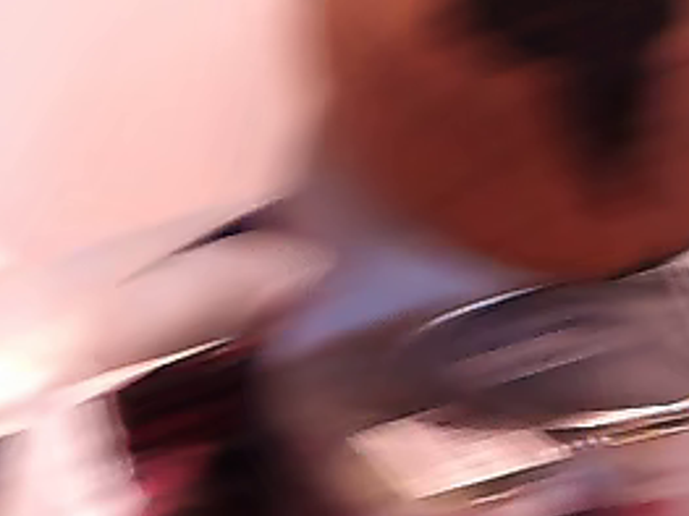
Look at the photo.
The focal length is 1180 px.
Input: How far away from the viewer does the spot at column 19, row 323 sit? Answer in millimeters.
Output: about 563 mm
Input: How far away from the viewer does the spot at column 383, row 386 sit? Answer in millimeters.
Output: about 662 mm
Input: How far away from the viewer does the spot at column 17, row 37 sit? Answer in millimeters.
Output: about 625 mm
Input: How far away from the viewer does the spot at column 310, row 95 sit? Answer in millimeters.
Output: about 706 mm
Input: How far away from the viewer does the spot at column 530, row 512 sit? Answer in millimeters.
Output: about 540 mm
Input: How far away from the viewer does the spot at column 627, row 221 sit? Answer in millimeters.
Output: about 532 mm
